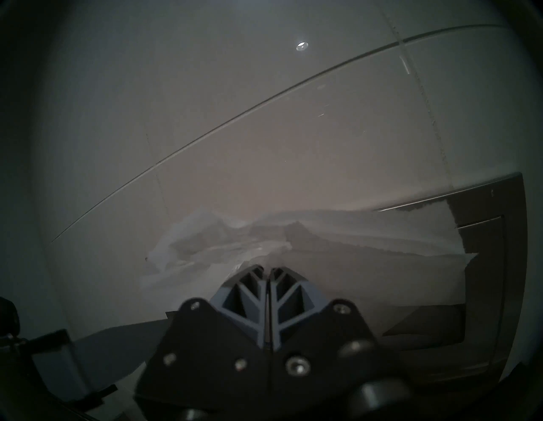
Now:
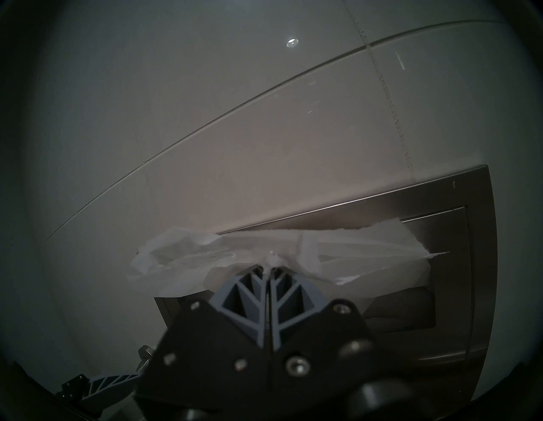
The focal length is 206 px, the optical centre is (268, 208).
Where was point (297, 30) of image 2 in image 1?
[324, 23]
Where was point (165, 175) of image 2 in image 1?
[178, 177]
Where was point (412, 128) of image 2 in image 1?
[450, 131]
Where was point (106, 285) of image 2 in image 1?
[114, 289]
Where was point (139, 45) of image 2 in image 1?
[152, 41]
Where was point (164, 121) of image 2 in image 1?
[178, 120]
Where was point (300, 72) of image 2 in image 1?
[328, 67]
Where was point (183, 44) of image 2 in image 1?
[198, 38]
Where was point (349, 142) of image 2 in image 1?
[383, 144]
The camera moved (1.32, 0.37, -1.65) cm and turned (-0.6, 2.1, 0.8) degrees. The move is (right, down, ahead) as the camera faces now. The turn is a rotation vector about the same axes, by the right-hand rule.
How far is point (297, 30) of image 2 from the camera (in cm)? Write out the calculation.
In image 1: (324, 23)
Lens distortion: too large to triangulate
Depth ~ 16.6 cm
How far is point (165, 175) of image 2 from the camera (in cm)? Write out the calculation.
In image 1: (178, 177)
Lens distortion: small
With the camera's turn undone = (178, 177) rotated by (0.6, -2.1, -0.8) degrees = (168, 176)
Parallax in x = 168 - 165 = 3 px, too small to triangulate
Depth ~ 26.3 cm
